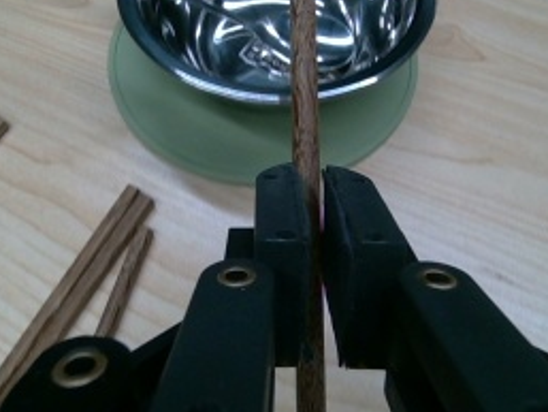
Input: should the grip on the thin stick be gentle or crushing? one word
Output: gentle
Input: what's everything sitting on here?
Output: light wood-grain tabletop
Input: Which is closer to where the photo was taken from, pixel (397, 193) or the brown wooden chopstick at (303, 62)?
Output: the brown wooden chopstick at (303, 62)
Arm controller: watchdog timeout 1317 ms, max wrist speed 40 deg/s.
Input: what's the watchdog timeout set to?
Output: 1317 ms
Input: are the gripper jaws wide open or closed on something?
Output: closed on a stick
